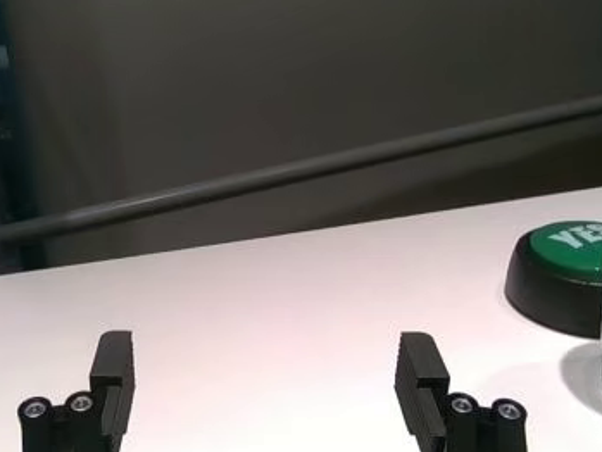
- Are the camera and the spot at pixel <585, 342> separated by more than 24 cm? Answer yes or no.
- Yes
- Is the spot at pixel <568, 366> in front of the spot at pixel <264, 175>, as seen from the camera? Answer yes or no.
- Yes
- What's the 3D distance the spot at pixel <585, 342> to the spot at pixel <237, 133>? Measure in cm.
- roughly 62.4 cm
- between the spot at pixel <559, 301> and the spot at pixel <237, 133> which is further from camera
- The farther one is the spot at pixel <237, 133>.
- How far would I have to move to get from the spot at pixel <559, 301> to the spot at pixel <568, 366> in a straight line? Measure in cm.
- ~3.6 cm
- Estimate the distance from the camera to the spot at pixel <142, 445>. Measure in cm.
- Maybe 31.1 cm.
- Find the distance between the spot at pixel <392, 62> and the camera. Measure in cm.
- Looks like 95.2 cm.
- how far the spot at pixel <392, 62> from the spot at pixel <142, 445>
Measure in cm.
- I'd say 74.8 cm.
